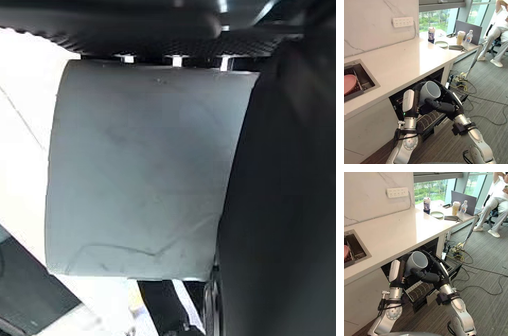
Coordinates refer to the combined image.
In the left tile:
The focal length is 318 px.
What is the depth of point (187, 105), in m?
0.075
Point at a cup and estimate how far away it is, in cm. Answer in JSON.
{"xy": [136, 166], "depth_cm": 7.2}
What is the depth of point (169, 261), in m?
0.075
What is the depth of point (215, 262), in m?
0.075
